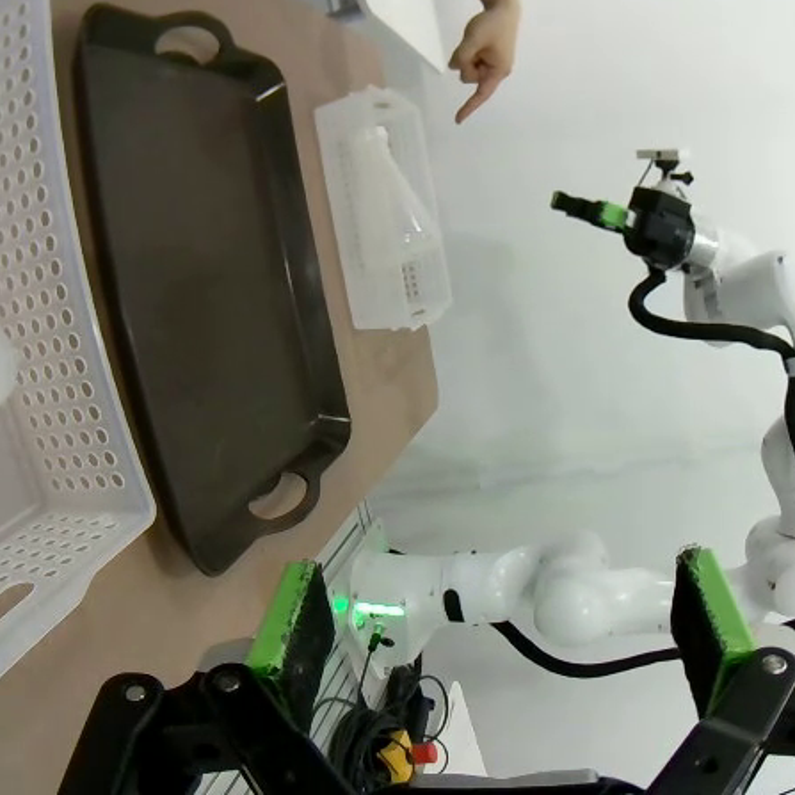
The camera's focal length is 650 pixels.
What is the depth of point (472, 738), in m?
1.355
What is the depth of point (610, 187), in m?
1.559
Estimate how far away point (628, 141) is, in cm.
151.7
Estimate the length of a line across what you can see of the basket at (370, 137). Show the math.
Physical size ≈ 27.7 cm
Edge pixels: (362, 90), (404, 327)
Size in the image = √((404 - 362)² + (327 - 90)²) = 241 px
